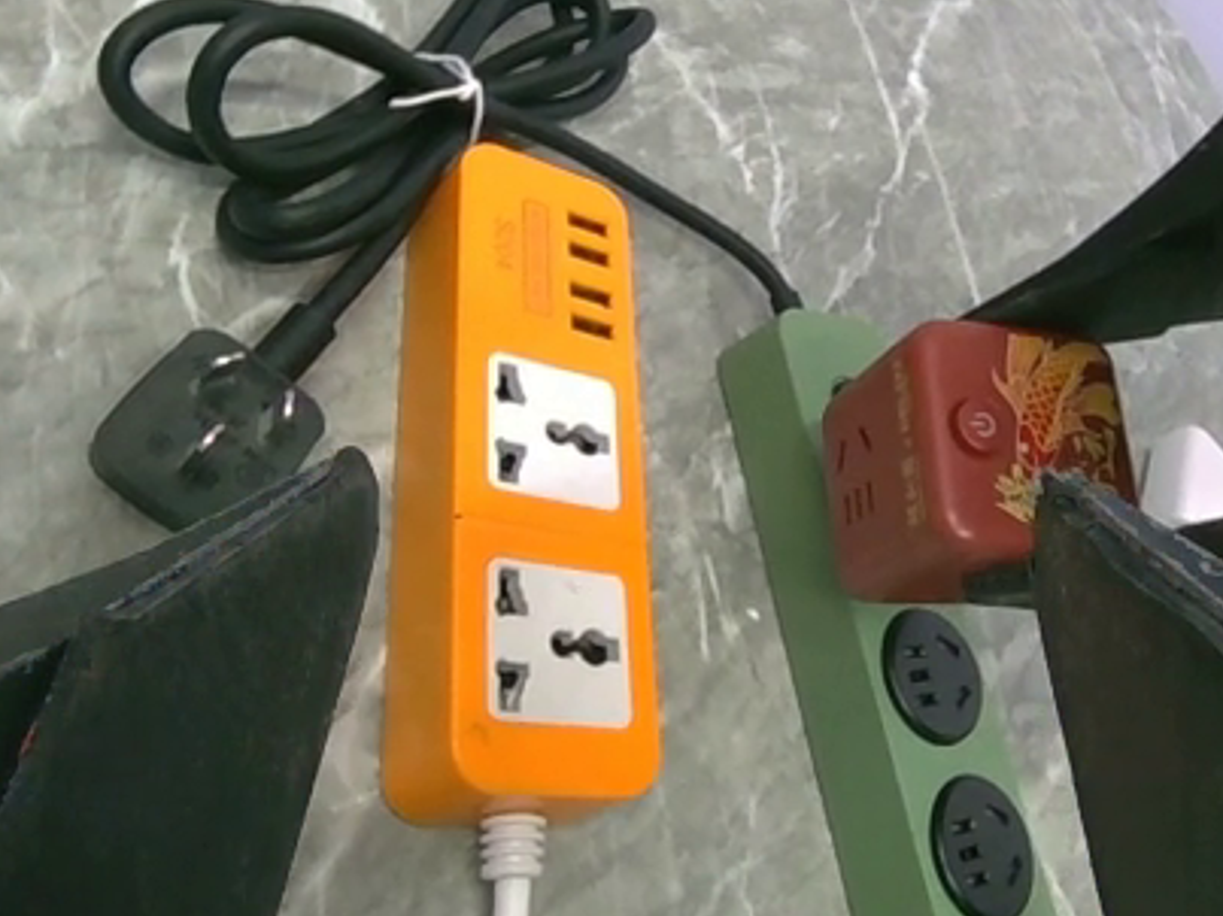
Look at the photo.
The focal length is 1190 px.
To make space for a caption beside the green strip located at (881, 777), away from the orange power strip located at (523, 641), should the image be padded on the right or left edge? right
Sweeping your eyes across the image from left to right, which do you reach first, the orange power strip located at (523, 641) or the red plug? the orange power strip
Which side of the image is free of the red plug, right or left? left
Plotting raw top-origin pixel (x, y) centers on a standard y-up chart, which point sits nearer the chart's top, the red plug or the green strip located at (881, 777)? the green strip
